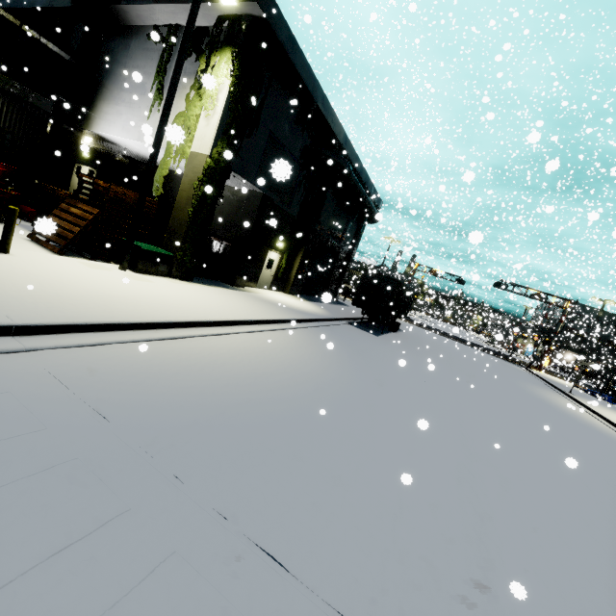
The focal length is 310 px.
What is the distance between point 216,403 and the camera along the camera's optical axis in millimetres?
4887

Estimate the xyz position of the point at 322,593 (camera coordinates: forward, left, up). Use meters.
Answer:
(2.60, -0.13, -2.41)

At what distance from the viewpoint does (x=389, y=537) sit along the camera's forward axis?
3.45m

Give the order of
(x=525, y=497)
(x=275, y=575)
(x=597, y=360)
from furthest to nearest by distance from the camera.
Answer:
(x=597, y=360) → (x=525, y=497) → (x=275, y=575)

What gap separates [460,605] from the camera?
116 inches

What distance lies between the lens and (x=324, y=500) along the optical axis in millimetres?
3656

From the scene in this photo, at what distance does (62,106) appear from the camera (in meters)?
15.4

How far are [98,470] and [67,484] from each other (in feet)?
0.91

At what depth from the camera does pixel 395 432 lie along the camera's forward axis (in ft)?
20.4

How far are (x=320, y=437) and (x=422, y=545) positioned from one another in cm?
194

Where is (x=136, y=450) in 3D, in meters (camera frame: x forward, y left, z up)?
(3.38, 1.89, -1.57)

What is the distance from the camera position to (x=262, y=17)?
35.6 ft

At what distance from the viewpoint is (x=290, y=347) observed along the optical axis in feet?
31.3

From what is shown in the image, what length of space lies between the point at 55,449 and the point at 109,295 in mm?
5282

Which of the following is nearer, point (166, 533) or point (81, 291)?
point (166, 533)

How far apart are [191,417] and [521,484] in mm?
6281

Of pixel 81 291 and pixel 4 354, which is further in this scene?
pixel 81 291

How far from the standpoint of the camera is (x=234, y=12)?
436 inches

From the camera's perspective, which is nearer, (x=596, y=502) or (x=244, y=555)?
(x=244, y=555)

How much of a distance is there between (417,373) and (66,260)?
12.7 metres

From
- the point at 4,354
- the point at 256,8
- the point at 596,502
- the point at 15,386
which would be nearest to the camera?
the point at 15,386

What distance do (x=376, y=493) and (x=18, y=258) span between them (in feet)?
31.8

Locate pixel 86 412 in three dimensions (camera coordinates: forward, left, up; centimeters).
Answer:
(370, 266, -125)
